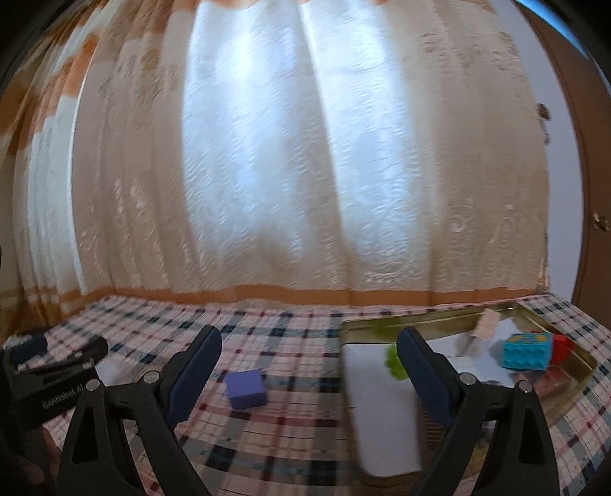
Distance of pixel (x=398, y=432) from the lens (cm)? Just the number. 15.0
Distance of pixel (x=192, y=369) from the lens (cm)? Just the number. 7.5
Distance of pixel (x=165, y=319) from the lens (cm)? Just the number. 37.3
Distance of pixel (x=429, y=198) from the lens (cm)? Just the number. 33.8
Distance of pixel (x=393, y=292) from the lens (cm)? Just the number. 39.5
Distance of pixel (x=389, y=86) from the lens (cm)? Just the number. 27.7
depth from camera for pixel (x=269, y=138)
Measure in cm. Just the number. 35.2
